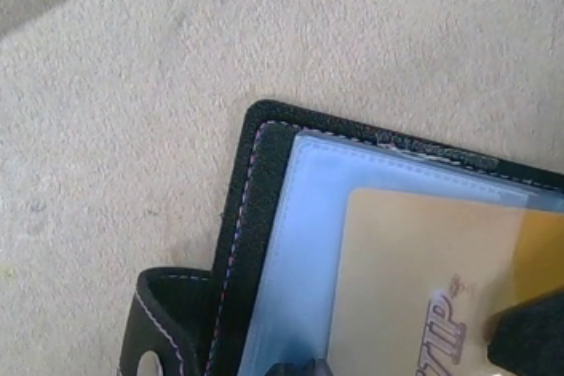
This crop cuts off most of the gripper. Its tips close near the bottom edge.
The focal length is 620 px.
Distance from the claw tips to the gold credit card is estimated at 4.1 centimeters.
